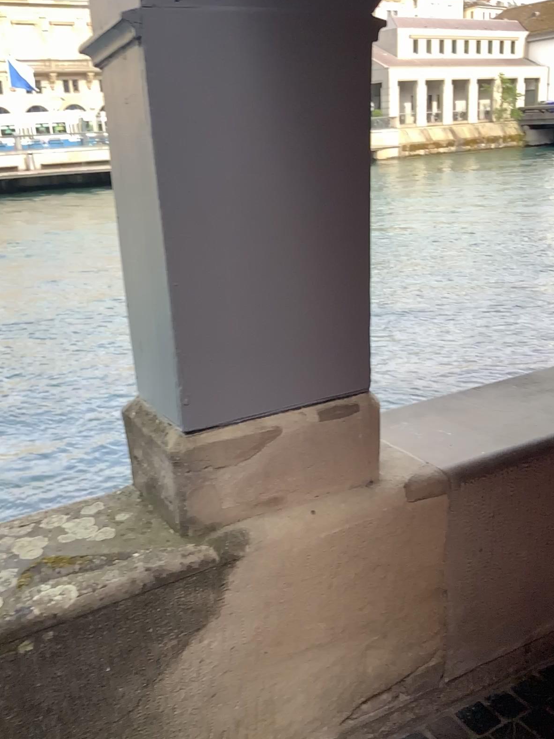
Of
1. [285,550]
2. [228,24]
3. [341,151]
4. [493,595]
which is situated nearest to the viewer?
[228,24]

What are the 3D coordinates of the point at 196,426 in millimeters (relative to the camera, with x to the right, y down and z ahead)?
(-164, 117, 1534)

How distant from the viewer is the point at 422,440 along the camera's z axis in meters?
1.93

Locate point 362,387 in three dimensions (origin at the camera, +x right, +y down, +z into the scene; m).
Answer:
(0.19, 0.04, 1.69)

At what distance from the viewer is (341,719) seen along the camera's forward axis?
1.81 metres

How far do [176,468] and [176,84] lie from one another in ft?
2.41

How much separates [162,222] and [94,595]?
2.34 feet

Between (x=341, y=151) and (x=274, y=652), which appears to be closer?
(x=341, y=151)

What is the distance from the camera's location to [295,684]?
1.71m

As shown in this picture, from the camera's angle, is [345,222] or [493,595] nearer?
[345,222]

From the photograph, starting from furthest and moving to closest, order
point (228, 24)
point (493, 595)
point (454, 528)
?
point (493, 595) > point (454, 528) > point (228, 24)

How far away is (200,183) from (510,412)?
1.16m

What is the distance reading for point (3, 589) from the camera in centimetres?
141

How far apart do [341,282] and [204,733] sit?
3.36 ft

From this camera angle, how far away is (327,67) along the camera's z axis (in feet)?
4.78

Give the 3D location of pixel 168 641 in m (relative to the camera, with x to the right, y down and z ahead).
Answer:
(-0.22, 0.55, 1.51)

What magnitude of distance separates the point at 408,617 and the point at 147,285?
102cm

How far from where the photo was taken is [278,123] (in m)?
1.44

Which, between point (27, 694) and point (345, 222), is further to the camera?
point (345, 222)

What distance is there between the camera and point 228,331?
4.93ft

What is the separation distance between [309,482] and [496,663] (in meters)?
0.85

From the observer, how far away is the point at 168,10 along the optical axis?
130 centimetres

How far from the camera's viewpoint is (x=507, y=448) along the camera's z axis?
1.89 meters
